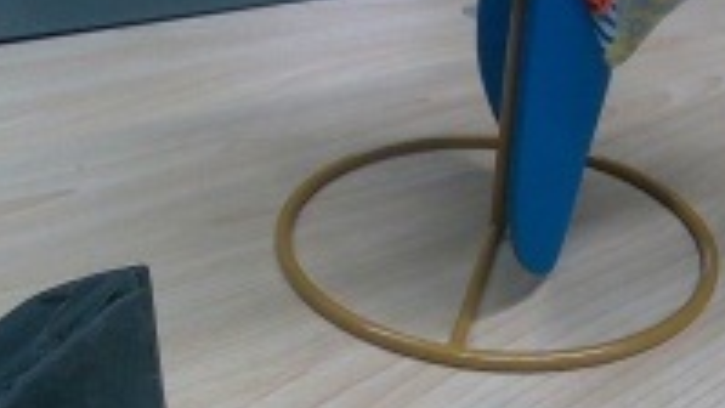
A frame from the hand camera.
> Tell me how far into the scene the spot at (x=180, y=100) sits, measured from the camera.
40.7 centimeters
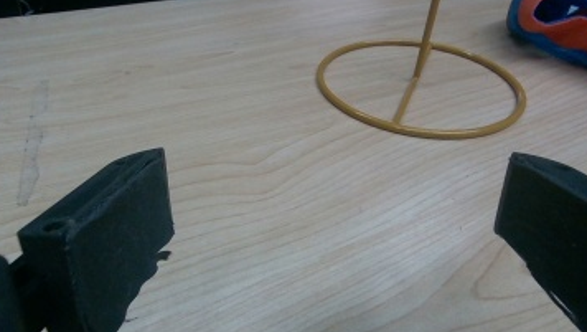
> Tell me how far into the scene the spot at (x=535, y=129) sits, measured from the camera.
23.1 centimeters
